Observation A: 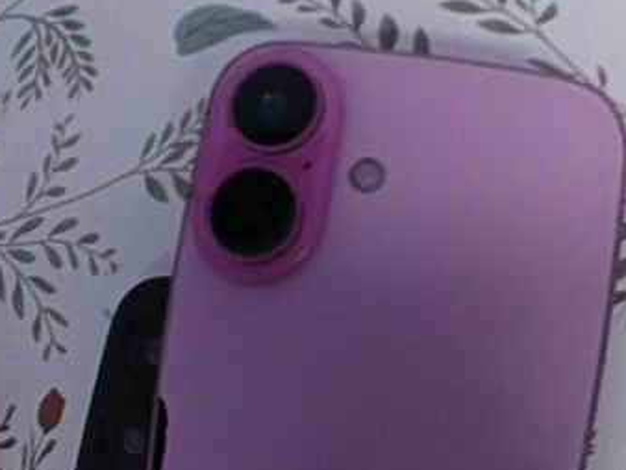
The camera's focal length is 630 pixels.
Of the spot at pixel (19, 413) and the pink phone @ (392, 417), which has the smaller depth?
the pink phone @ (392, 417)
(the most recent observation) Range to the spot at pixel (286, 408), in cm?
about 9.6 centimeters
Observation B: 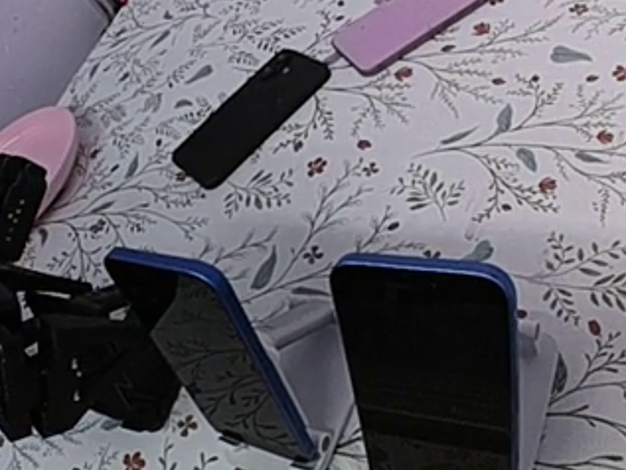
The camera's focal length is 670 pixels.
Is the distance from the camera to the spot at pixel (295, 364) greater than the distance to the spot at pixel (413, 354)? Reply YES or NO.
YES
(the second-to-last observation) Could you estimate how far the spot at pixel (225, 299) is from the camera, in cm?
about 10.1 centimeters
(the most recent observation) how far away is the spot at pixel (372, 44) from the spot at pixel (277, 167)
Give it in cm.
about 13.4 centimeters
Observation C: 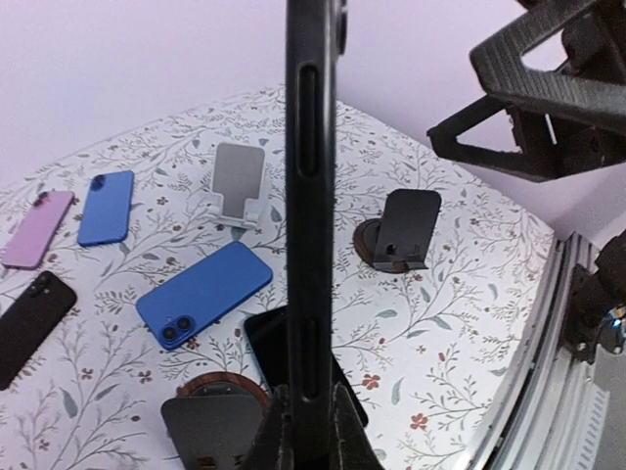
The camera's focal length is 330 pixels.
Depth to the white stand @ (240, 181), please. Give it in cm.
about 39.2 centimeters
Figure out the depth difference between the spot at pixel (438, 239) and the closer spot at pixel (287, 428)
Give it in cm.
about 38.6 centimeters
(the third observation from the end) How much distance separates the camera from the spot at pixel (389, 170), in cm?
about 9.7 centimeters
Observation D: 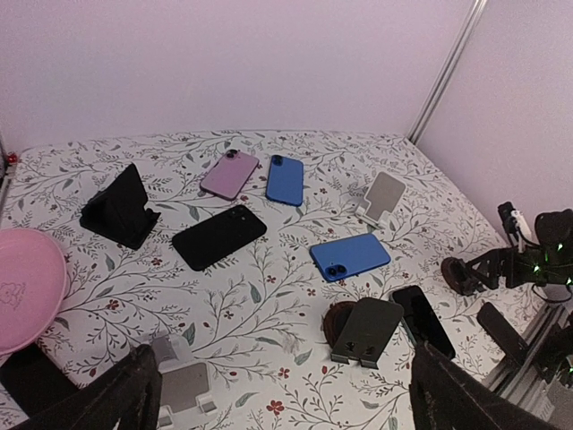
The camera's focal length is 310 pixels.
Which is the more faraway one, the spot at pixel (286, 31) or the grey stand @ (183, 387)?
the spot at pixel (286, 31)
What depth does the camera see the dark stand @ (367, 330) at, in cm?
about 35.6 centimeters
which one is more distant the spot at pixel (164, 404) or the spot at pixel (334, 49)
the spot at pixel (334, 49)
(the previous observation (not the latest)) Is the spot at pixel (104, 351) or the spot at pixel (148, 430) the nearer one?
the spot at pixel (148, 430)
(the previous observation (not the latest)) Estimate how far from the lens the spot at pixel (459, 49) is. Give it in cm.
about 54.3 centimeters
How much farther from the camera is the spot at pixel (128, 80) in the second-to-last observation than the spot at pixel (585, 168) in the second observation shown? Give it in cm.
9.3 centimeters
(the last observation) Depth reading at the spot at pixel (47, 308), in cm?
about 28.8 centimeters
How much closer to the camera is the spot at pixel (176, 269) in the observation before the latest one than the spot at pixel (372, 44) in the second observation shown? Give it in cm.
18.8 centimeters
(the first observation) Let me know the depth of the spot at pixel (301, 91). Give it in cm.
about 9.9 centimeters
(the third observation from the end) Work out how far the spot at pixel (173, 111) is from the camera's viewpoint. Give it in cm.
about 62.6 centimeters
